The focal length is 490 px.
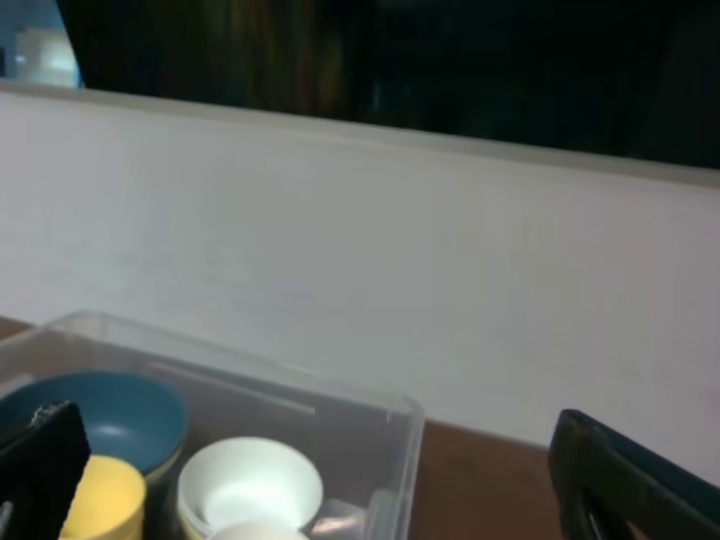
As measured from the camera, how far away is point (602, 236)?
0.593m

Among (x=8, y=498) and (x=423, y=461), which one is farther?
(x=423, y=461)

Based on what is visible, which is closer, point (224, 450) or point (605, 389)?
point (224, 450)

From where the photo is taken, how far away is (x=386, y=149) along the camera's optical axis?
1.988 feet

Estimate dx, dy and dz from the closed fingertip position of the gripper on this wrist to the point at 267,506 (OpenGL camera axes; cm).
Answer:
(-7.5, -18.2, -34.4)

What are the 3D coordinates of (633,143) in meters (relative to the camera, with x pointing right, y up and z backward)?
(0.329, 0.154, -0.622)

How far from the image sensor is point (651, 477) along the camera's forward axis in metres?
0.072

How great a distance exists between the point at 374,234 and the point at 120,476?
1.338 feet

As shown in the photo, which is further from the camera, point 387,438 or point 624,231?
point 624,231

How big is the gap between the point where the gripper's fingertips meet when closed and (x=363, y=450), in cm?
39.9

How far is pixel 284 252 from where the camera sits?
0.649 m

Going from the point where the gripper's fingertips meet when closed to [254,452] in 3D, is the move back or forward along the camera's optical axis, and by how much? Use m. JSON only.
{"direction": "forward", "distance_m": 0.352}

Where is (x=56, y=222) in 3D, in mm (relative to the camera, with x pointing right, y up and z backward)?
(-460, 72, -691)

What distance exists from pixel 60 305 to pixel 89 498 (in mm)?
539

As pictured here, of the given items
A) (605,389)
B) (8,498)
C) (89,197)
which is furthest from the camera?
(89,197)

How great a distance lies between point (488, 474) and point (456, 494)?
0.063 meters

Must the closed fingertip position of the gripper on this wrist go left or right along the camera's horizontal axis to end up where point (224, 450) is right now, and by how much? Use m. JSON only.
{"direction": "left", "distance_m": 0.114}

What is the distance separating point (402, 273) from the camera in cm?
63.2

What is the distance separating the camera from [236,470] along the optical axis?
441mm

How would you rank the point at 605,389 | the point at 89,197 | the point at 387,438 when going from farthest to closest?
the point at 89,197 > the point at 605,389 > the point at 387,438

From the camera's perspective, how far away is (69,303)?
0.717 meters

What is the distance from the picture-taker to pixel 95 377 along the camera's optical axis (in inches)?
17.76

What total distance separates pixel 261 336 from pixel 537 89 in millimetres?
482

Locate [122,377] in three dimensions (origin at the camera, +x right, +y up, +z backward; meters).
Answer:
(-0.235, -0.106, -0.458)

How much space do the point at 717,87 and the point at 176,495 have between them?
721 millimetres

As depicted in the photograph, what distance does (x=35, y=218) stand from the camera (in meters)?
0.696

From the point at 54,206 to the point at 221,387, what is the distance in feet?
1.417
